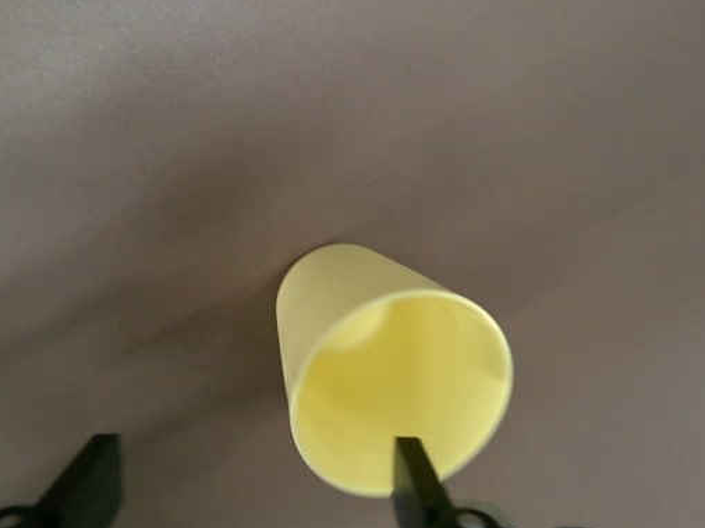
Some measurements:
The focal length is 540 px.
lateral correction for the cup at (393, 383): Right
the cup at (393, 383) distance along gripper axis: 7.1 cm
